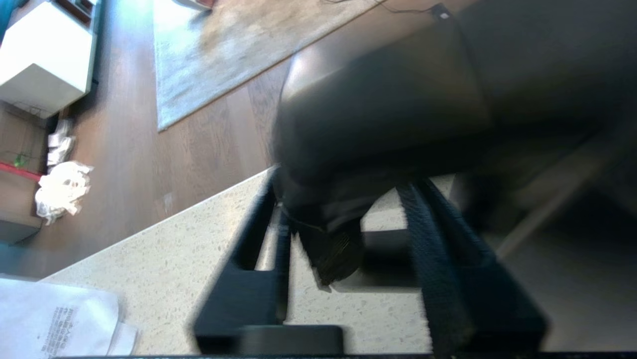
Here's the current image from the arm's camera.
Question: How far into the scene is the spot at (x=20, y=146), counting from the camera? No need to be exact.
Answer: 2.1 m

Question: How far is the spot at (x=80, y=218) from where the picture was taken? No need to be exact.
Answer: 1.9 m

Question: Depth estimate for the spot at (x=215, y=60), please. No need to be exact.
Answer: 1.9 m

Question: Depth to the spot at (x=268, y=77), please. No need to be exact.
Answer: 1.7 m

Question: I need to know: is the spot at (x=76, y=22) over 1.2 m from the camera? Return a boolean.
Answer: True

